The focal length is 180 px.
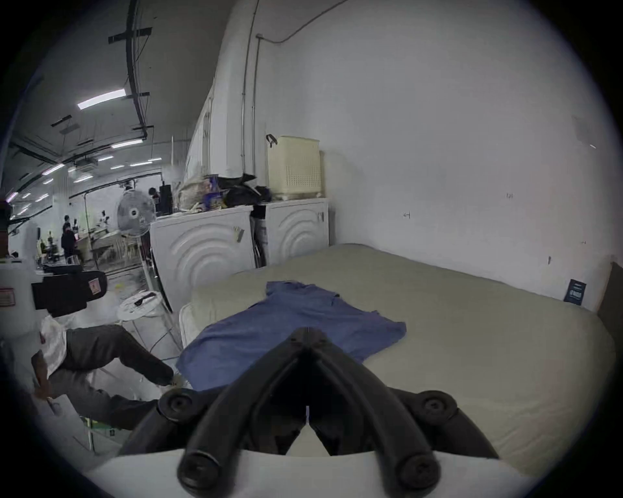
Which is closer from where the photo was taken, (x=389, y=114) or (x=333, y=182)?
(x=389, y=114)

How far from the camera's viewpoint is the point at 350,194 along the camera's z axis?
4.559 ft

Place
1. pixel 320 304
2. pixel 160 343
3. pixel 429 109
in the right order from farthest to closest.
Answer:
1. pixel 160 343
2. pixel 429 109
3. pixel 320 304

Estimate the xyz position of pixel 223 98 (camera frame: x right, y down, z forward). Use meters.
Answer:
(-1.002, -1.721, 1.480)

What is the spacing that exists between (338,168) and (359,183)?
0.805 feet

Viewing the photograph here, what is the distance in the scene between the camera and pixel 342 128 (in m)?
1.274

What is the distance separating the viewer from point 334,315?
0.576 metres

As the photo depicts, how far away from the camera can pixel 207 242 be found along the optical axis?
86.7 cm

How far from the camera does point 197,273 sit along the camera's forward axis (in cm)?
84.9

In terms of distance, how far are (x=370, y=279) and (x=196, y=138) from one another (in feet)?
12.426

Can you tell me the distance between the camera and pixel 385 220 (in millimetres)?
1209

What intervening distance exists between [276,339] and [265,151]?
6.459ft

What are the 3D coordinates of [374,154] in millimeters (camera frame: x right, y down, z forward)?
(444, -674, 1146)

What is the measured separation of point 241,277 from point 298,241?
521 millimetres

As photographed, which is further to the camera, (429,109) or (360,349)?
(429,109)

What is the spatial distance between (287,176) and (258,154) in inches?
32.59

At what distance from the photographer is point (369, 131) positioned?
1.113 meters

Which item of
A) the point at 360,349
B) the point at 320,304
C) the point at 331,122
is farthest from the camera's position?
the point at 331,122

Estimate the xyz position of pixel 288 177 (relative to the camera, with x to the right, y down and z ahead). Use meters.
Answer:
(-0.169, -0.530, 1.287)

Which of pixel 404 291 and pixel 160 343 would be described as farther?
pixel 160 343

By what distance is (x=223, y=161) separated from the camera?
1673 millimetres

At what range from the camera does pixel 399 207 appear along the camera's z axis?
110.9cm

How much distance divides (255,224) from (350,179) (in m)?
0.797
